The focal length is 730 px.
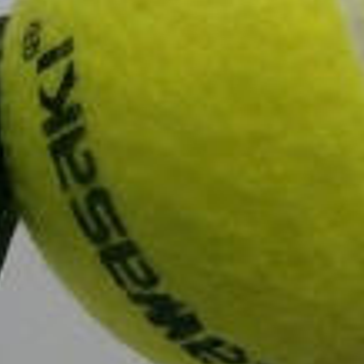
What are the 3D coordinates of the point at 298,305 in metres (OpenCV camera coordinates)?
(0.010, 0.010, 0.061)

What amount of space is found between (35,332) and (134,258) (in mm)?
141

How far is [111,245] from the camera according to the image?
6.4cm

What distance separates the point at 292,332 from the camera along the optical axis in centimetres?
6.3

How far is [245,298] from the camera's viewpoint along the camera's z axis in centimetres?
6.1

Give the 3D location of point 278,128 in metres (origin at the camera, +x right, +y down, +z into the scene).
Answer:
(0.007, -0.004, 0.055)

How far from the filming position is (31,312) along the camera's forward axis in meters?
0.20

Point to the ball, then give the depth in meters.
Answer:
[282,98], 0.055 meters

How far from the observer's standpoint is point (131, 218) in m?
0.06

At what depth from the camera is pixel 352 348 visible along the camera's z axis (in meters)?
0.07

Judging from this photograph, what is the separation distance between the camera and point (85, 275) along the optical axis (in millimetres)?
70

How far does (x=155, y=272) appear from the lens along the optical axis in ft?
0.20

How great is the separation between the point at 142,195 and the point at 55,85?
1.3 centimetres
